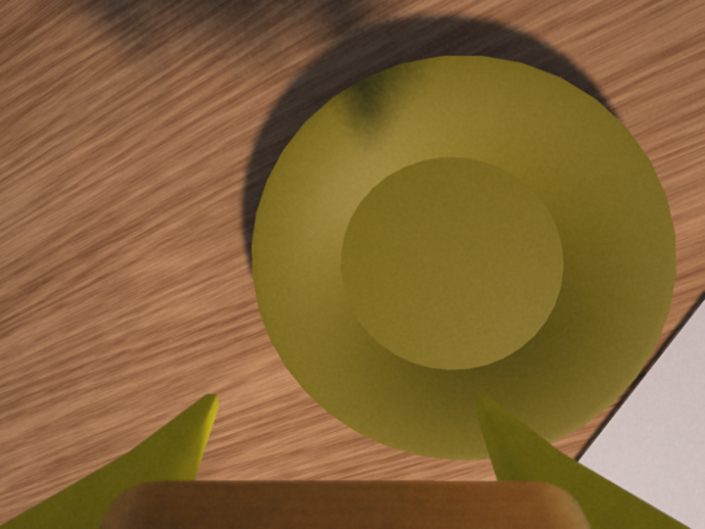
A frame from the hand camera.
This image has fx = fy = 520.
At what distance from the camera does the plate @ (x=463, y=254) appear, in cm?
19.2 centimeters
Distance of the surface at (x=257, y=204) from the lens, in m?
0.208 meters
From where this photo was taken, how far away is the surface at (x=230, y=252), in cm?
21.6 centimeters
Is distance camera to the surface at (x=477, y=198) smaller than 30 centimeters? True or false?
true
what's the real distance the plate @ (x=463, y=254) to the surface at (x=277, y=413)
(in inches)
4.3 inches
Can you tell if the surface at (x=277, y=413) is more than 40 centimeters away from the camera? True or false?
false
